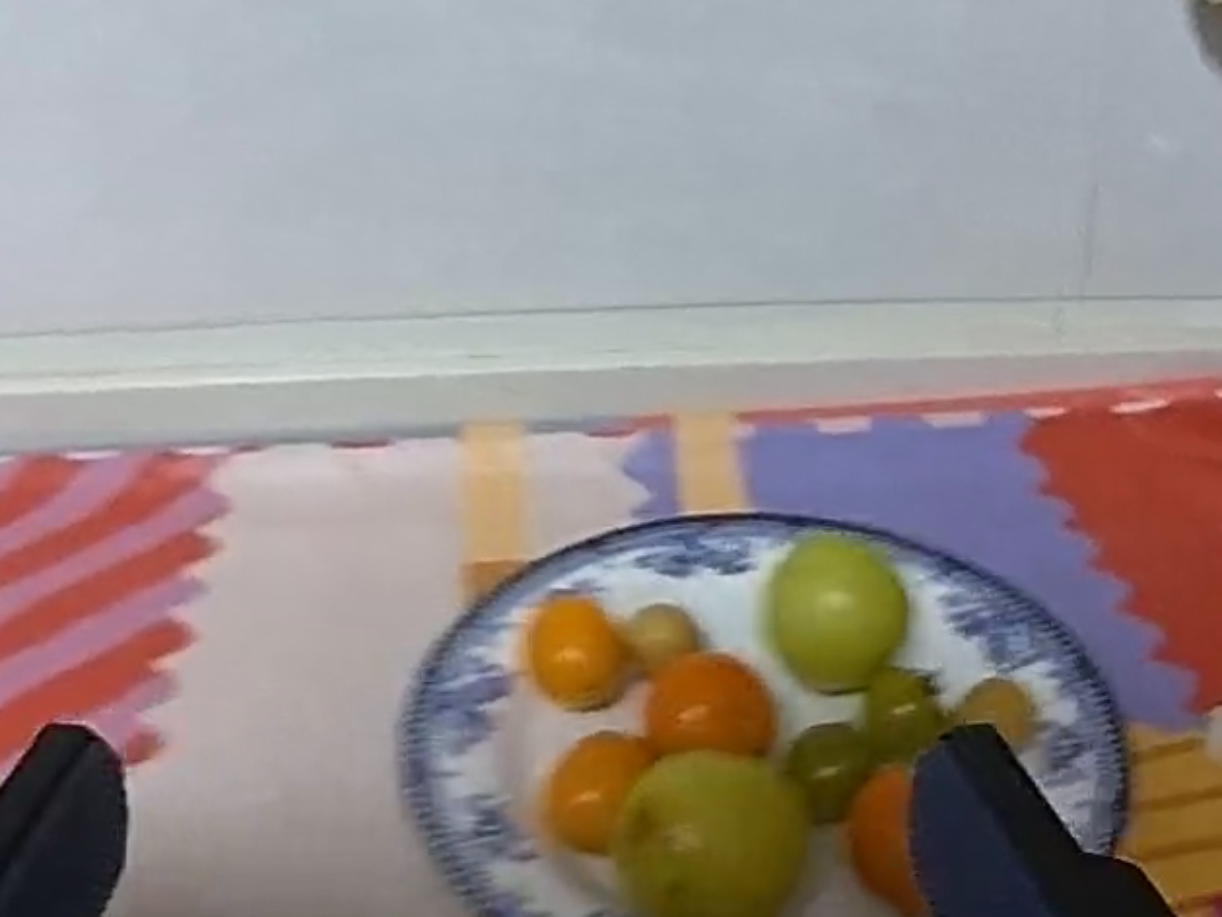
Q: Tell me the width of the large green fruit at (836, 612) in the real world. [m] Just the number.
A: 0.047
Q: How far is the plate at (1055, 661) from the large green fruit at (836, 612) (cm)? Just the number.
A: 8.1
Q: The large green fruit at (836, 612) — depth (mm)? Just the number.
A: 352
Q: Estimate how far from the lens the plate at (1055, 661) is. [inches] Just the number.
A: 14.0
